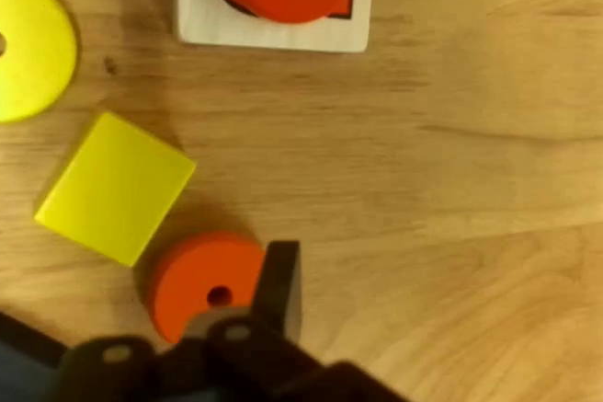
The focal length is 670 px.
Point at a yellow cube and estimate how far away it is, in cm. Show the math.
Pixel: (127, 172)
Edge pixels: (81, 243), (150, 135)
Apparent size = √((150 - 81)² + (243 - 135)²) = 128 px
True size ≈ 3.2 cm
Distance from the camera = focal length · true size / apparent size = 670 · 3.2 / 128 = 16.8 cm
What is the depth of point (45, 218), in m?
0.165
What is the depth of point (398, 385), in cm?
23.9
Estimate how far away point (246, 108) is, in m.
0.196
